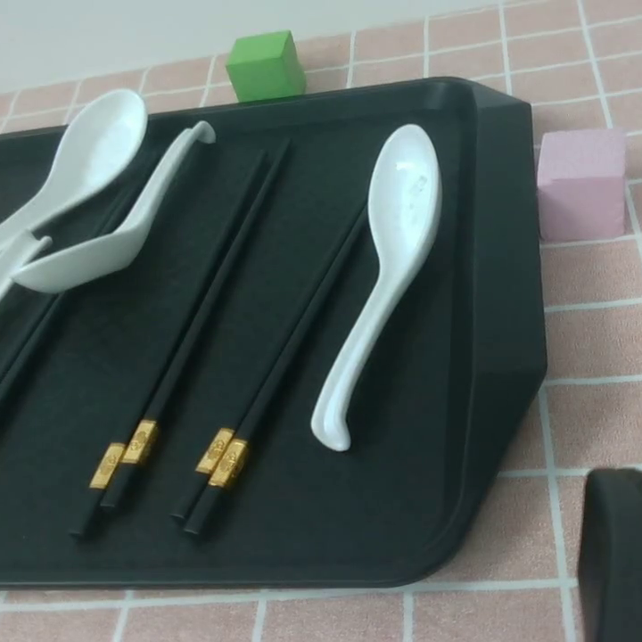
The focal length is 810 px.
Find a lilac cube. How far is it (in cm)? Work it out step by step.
Position in the image: (584, 152)
Endpoints: (580, 131), (583, 239)
Apparent size = √((583 − 580)² + (239 − 131)²) = 108 px
Actual size ≈ 5.0 cm
Distance = focal length × actual size / apparent size = 810 × 5.0 / 108 = 37.5 cm
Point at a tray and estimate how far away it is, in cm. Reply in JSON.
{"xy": [354, 518], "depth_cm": 29.0}
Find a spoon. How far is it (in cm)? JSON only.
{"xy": [406, 172], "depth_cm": 38.9}
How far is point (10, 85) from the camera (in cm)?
62.0
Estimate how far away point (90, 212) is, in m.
0.45
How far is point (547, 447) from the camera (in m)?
0.30
